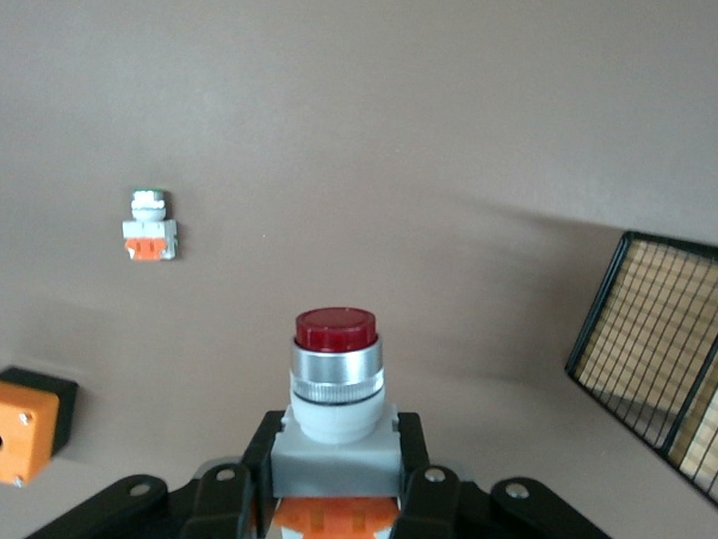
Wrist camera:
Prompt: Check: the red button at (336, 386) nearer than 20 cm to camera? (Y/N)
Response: Y.

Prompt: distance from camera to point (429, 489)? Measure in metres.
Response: 0.109 m.

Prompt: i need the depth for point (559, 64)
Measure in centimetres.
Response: 41.4 cm.

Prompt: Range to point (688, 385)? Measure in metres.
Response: 0.325 m.

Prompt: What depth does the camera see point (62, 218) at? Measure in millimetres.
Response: 439 mm.

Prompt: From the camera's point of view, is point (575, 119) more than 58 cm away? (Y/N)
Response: N.

